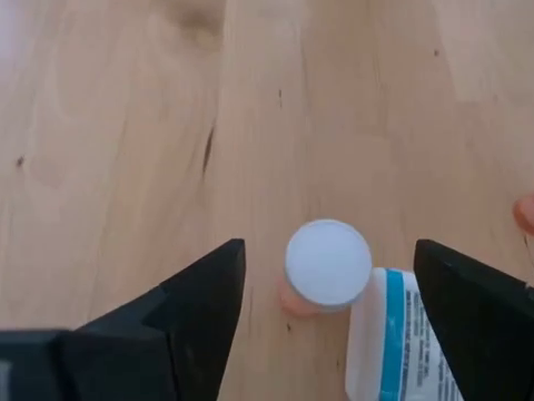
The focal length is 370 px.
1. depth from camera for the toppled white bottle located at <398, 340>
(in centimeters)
12.1 cm.
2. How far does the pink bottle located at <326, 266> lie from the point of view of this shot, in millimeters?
Roughly 105 mm.
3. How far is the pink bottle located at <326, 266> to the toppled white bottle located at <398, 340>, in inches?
About 1.6 in, straight-line.
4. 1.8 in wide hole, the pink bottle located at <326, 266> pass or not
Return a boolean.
true
